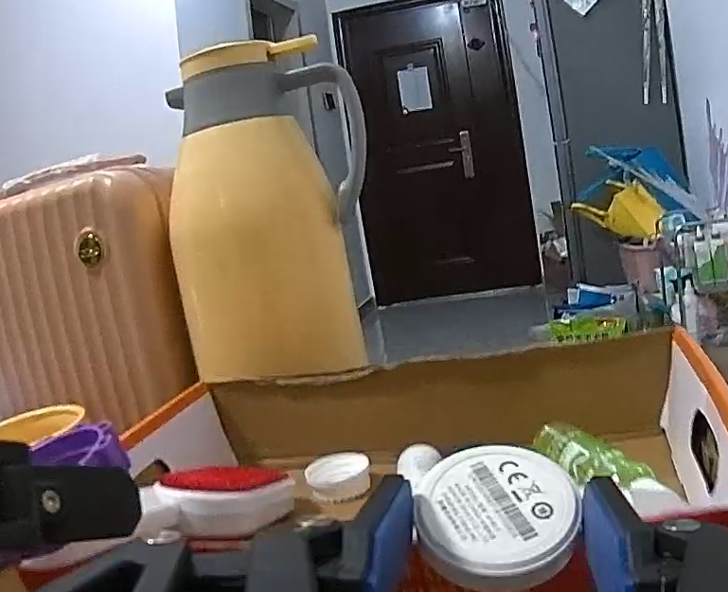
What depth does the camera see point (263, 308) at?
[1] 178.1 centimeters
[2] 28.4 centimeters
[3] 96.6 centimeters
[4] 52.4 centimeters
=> 4
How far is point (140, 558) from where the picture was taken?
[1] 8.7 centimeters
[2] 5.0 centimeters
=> 1
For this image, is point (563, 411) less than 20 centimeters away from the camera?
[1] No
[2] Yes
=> 1
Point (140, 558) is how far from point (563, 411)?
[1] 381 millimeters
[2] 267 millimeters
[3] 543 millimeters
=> 1
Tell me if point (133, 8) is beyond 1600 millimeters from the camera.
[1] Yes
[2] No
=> 1
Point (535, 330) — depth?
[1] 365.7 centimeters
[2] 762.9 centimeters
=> 1
